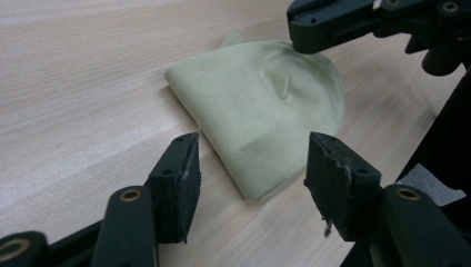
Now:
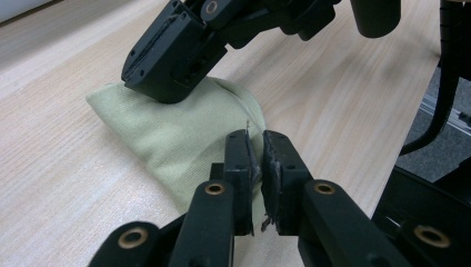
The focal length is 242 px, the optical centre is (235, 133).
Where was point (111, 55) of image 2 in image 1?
[202, 15]
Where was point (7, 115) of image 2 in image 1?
[110, 27]
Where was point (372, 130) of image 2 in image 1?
[386, 153]
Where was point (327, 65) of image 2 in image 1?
[361, 92]
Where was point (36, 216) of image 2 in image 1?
[126, 120]
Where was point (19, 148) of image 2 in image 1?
[117, 59]
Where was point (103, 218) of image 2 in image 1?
hidden
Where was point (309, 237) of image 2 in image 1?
on the gripper
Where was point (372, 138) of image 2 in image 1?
[385, 158]
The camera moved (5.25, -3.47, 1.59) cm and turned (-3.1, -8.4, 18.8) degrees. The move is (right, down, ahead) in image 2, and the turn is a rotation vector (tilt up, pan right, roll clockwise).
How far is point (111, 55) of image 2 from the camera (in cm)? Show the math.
Match in image 1: (202, 15)
Lens distortion: small
Without the rotation = (202, 15) rotated by (3.1, 8.4, -18.8) degrees = (198, 13)
Disparity in x = 198 - 111 = 87 px
Pixels from centre = 198 - 235 = -37 px
Depth = (focal length · move right - pixels from centre · move ahead) / disparity = (242 · 5.25 - (-37) · 1.59) / 87 = (1270.5 - (-58.83)) / 87 = 1329.33 / 87 = 15.3 cm
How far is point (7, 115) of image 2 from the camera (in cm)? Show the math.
Match in image 1: (110, 27)
Lens distortion: small
Without the rotation = (110, 27) rotated by (3.1, 8.4, -18.8) degrees = (122, 58)
Disparity in x = 122 - 7 = 115 px
Pixels from centre = 122 - 235 = -113 px
Depth = (focal length · move right - pixels from centre · move ahead) / disparity = (242 · 5.25 - (-113) · 1.59) / 115 = (1270.5 - (-179.67)) / 115 = 1450.17 / 115 = 12.6 cm
